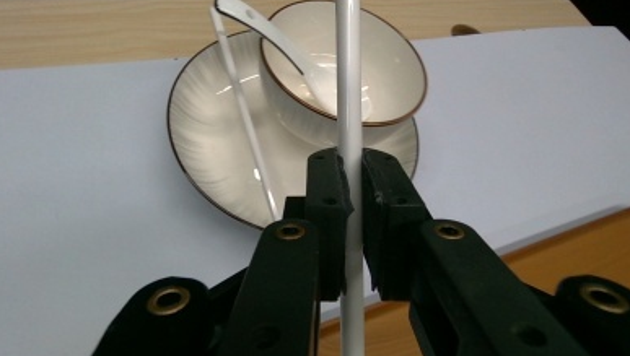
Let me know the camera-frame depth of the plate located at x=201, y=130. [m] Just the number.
0.255
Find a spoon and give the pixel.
x=266, y=34
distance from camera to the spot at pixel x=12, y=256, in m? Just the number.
0.205
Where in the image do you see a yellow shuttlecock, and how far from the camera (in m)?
Not in this picture
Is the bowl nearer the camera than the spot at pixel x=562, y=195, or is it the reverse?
bowl
